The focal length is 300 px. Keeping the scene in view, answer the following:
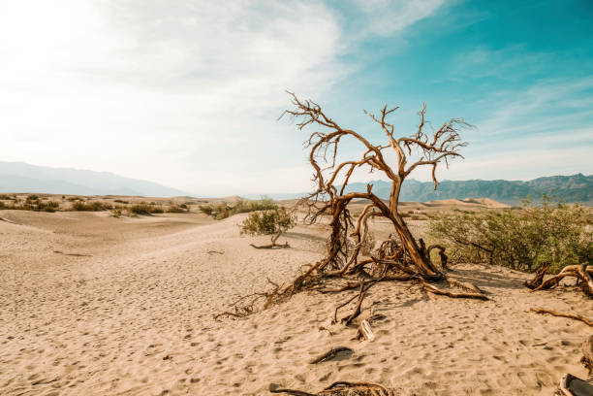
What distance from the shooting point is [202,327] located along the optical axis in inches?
221

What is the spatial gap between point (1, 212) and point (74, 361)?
66.9 ft

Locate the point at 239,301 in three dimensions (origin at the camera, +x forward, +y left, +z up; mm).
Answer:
(7234, 1355, -2467)

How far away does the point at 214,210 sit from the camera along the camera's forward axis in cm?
3034

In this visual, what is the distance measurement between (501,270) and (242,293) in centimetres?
655

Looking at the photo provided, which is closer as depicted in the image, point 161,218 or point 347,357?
point 347,357

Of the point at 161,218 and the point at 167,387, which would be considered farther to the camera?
the point at 161,218

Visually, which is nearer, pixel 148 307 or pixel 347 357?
pixel 347 357

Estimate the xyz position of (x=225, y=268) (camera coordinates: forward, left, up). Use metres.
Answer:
(10.45, 2.46, -2.42)

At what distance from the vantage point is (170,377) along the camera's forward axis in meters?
3.77

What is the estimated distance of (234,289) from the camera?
27.1 feet

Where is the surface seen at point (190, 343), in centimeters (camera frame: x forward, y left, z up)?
(489, 171, -234)

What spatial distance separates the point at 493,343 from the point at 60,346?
20.8 feet

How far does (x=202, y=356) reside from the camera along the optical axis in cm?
431

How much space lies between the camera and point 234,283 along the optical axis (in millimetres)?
8820

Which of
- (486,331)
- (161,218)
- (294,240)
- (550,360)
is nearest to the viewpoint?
(550,360)

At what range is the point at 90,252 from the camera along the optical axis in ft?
42.8

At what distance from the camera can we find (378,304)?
5.49 m

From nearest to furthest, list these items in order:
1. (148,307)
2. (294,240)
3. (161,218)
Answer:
(148,307) → (294,240) → (161,218)

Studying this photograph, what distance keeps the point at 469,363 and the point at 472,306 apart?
2.02 meters

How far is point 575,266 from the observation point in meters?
5.00

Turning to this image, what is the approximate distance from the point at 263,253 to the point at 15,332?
7.86m

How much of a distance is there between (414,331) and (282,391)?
89.9 inches
